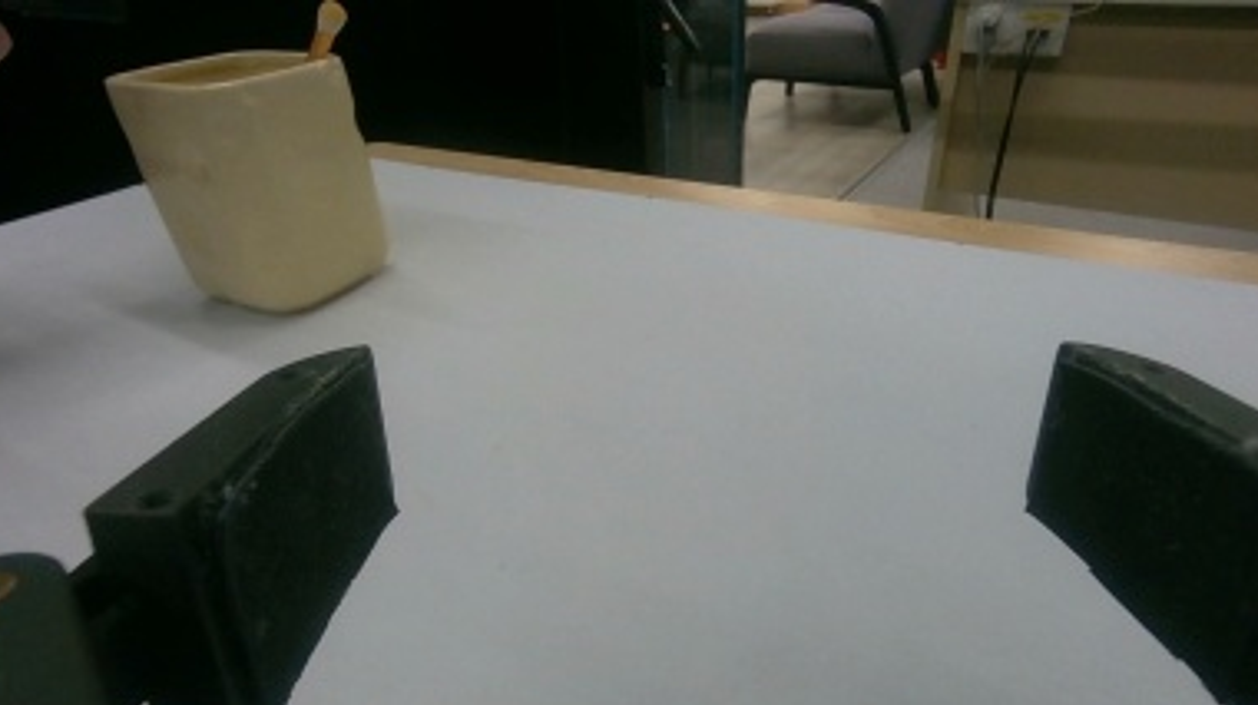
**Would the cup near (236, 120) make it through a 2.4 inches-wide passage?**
no

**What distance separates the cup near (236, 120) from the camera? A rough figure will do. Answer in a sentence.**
The estimated depth of the cup near (236, 120) from the camera is 0.31 metres.

